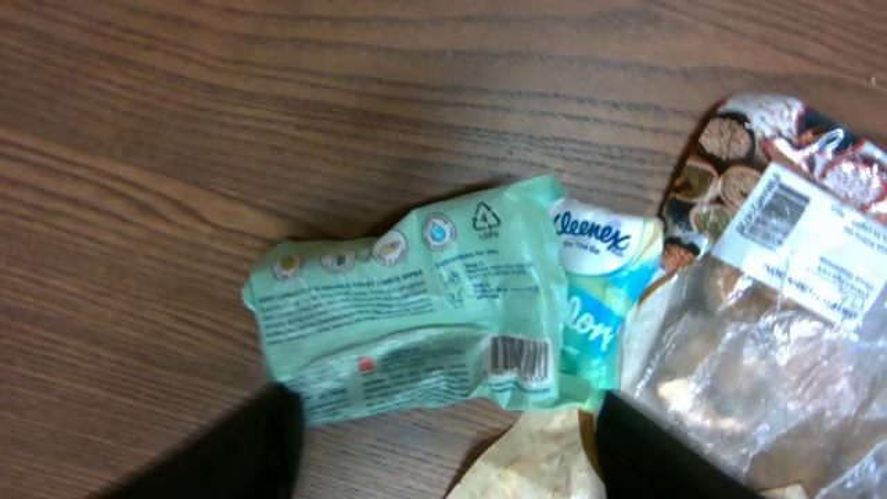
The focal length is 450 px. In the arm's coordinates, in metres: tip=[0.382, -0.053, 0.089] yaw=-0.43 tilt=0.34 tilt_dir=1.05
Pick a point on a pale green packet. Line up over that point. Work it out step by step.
Pale green packet: at (410, 318)
Spot straight below the gripper: (437, 326)
Error right in the picture ≈ -0.010 m
Error up in the picture ≈ 0.003 m
Picture right, in the arm's axes = (cos(yaw), sin(yaw)) = (cos(-0.43), sin(-0.43)) = (0.909, -0.417)
Picture up, in the arm's axes = (-sin(yaw), cos(yaw)) = (0.417, 0.909)
Move = error right × picture right + error up × picture up = -0.010 × (0.909, -0.417) + 0.003 × (0.417, 0.909) = (-0.008, 0.007) m
New position = tip + move = (0.382, -0.053) + (-0.008, 0.007) = (0.374, -0.046) m
Distance to move = √((-0.008)² + 0.007²) = 0.011 m
Already lined up (within 0.02 m)? 0.011 < 0.02, so yes
